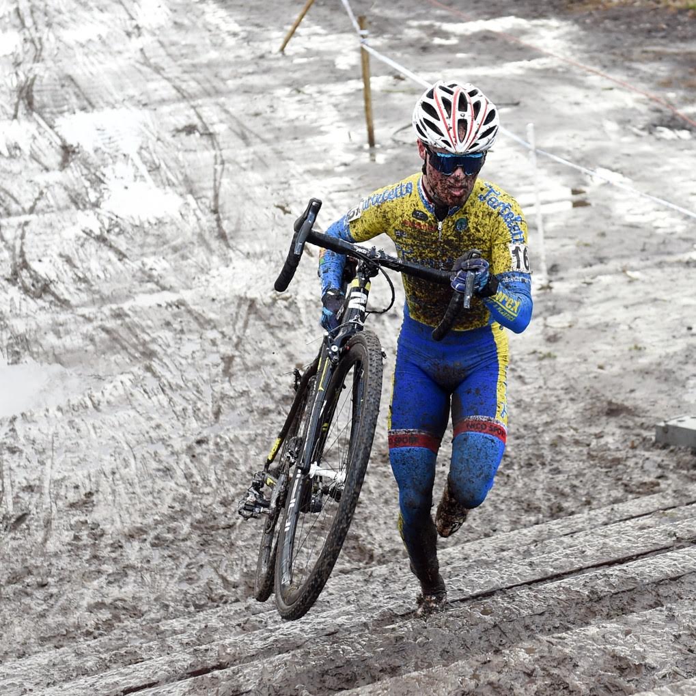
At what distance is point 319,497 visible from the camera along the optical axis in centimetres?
861

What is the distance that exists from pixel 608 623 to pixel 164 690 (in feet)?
5.96

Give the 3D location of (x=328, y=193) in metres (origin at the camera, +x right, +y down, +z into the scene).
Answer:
(-0.22, -1.80, 21.33)

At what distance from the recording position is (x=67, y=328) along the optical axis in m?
16.7

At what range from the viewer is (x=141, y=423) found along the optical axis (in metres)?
14.2

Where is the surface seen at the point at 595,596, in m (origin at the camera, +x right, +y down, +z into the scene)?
(1.10, 1.10, 8.15)

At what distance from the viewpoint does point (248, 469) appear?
1312cm

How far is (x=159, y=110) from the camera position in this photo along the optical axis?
25547mm

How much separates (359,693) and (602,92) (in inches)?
824

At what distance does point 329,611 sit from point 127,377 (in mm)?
6396

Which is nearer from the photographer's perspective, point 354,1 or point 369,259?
point 369,259

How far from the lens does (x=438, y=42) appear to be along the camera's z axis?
30.9 meters

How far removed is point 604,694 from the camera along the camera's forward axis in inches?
260

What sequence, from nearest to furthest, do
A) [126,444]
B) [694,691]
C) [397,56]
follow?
[694,691] < [126,444] < [397,56]

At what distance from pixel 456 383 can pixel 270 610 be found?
1.67 meters

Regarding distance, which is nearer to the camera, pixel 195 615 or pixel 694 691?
pixel 694 691

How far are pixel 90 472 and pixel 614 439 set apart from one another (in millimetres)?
3811

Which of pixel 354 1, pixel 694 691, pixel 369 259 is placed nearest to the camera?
pixel 694 691

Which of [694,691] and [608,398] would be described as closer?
[694,691]

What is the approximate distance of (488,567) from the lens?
31.5 feet

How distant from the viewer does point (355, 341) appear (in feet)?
26.8

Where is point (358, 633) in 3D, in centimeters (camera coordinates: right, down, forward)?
(5, 128, 820)

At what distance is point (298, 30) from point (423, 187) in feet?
79.0
